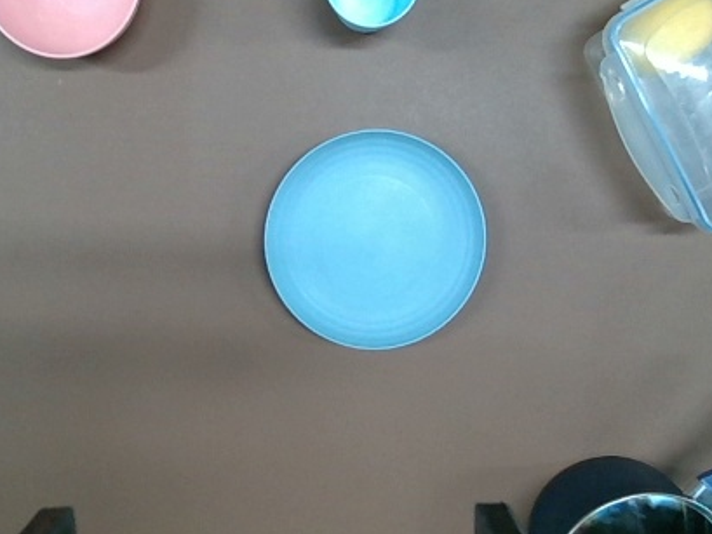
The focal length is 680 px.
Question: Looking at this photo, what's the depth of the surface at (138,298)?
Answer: 62.9 centimetres

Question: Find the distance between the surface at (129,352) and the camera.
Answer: 63.6 centimetres

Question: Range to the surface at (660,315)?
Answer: 65.3 centimetres

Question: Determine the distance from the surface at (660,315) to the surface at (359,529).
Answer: 36.0 centimetres

